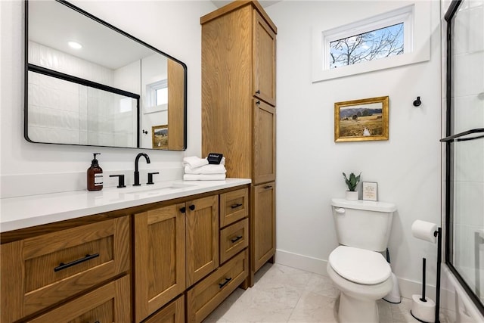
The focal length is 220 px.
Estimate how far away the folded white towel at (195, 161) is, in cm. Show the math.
Edge pixels: (183, 163), (207, 161)
Physical size ≈ 19.1 cm
Apparent size = √((207 - 183)² + (163 - 161)²) = 24 px
Distance from the camera = focal length × physical size / apparent size = 220 × 19.1 / 24 = 175.1 cm
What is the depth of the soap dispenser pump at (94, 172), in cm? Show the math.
Edge pixels: (95, 152), (94, 191)
Physical size ≈ 21.3 cm
Apparent size = √((95 - 94)² + (191 - 152)²) = 39 px
Distance from the camera = focal length × physical size / apparent size = 220 × 21.3 / 39 = 120.2 cm
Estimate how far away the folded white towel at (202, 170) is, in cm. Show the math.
Edge pixels: (184, 170), (225, 168)
Physical size ≈ 32.2 cm
Apparent size = √((225 - 184)² + (170 - 168)²) = 41 px
Distance from the camera = focal length × physical size / apparent size = 220 × 32.2 / 41 = 172.8 cm
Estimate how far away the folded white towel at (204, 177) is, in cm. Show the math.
Edge pixels: (182, 177), (226, 177)
Physical size ≈ 33.6 cm
Apparent size = 226 - 182 = 44 px
Distance from the camera = focal length × physical size / apparent size = 220 × 33.6 / 44 = 168.0 cm
